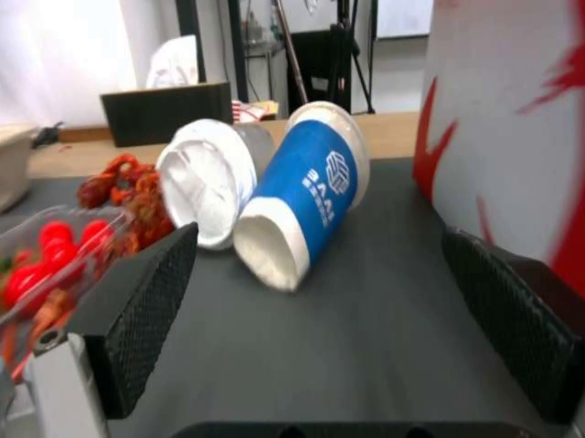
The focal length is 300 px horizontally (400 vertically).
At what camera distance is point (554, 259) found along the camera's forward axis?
0.455ft

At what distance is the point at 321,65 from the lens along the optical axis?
245.6 cm

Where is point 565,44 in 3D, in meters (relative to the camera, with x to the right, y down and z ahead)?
(0.115, -0.056, 0.124)

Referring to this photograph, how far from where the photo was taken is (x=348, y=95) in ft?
6.800

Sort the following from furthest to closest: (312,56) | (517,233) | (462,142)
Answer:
(312,56) > (462,142) > (517,233)

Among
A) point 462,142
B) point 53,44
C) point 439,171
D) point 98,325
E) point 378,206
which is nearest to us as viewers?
point 98,325

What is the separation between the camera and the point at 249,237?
0.725 ft

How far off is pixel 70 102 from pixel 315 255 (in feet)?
2.239

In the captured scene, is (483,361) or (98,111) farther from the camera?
(98,111)

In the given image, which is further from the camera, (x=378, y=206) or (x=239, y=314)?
(x=378, y=206)

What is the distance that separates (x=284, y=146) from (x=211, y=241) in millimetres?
89

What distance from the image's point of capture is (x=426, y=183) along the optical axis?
0.299 m

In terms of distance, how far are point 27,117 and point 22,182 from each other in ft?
1.382

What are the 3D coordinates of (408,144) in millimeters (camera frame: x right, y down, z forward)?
(182, -91, 465)

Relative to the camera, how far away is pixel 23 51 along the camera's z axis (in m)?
0.637

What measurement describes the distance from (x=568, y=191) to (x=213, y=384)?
192 mm

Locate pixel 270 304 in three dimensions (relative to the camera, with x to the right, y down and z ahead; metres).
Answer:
(-0.017, 0.047, 0.219)

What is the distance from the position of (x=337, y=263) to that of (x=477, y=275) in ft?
0.505

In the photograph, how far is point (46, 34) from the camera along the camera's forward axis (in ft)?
1.934

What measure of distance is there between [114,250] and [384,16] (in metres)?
2.347

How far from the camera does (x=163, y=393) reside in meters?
0.170

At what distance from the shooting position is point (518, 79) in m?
0.151

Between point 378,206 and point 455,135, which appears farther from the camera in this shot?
point 378,206
